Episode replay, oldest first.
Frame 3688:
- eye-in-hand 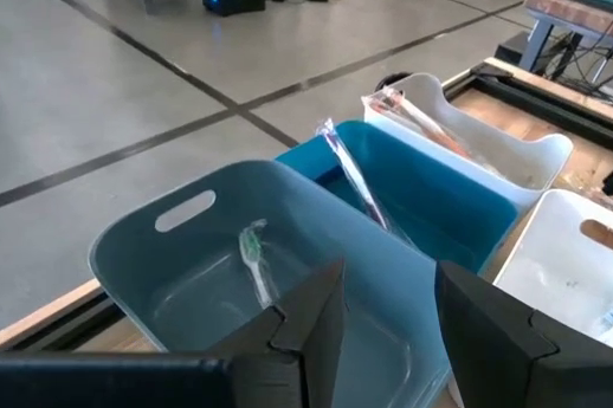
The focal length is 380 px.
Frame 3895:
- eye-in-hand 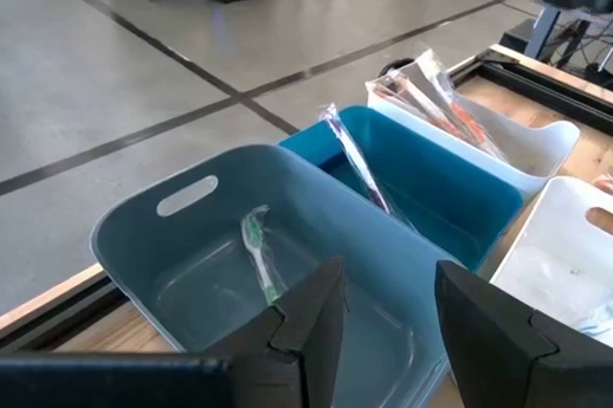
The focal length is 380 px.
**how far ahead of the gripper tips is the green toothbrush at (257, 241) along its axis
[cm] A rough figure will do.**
~18 cm

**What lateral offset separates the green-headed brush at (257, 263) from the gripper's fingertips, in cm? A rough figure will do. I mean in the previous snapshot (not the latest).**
left by 9 cm

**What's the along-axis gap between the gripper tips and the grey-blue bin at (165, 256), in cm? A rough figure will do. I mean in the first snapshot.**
~14 cm

